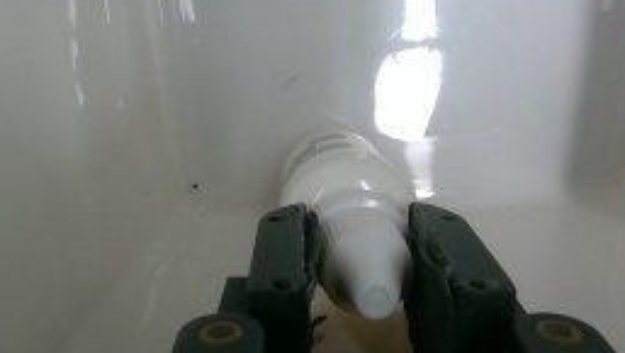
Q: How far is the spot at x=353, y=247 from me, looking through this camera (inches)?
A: Approx. 3.7 inches.
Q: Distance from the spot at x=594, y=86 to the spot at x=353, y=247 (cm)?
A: Approx. 11.8 centimetres.
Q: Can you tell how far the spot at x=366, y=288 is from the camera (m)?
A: Approx. 0.088 metres.
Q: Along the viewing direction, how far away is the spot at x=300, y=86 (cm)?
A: Approx. 16.4 centimetres.
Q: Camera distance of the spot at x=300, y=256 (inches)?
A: Approx. 3.4 inches.
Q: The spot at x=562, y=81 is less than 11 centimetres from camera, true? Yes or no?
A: No.
